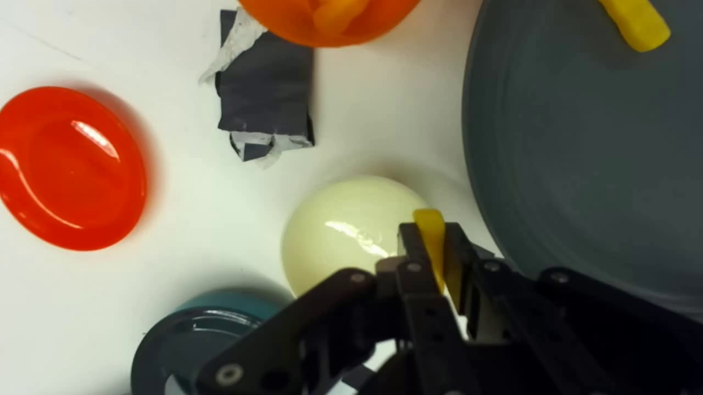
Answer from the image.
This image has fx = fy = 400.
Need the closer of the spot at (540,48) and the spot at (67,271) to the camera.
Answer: the spot at (540,48)
